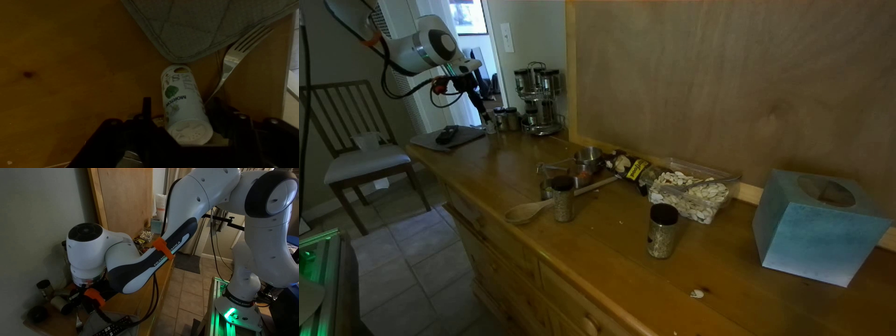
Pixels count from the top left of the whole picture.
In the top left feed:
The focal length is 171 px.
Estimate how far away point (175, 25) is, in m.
0.181
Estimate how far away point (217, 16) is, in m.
0.177
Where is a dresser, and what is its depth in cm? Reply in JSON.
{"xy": [77, 70], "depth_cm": 21.6}
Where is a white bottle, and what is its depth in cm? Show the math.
Pixel: (183, 105)
Opposite edges: (164, 113), (201, 99)
Size in the image = sqrt((201 - 164)^2 + (113 - 99)^2) = 40 px
Real size: about 3.9 cm
Depth = focal length * real size / size in the image = 171 * 3.9 / 40 = 16.7 cm
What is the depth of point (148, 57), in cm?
20.7
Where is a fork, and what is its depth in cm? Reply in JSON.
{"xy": [230, 62], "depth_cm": 21.2}
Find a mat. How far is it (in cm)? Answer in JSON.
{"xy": [196, 30], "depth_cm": 18.5}
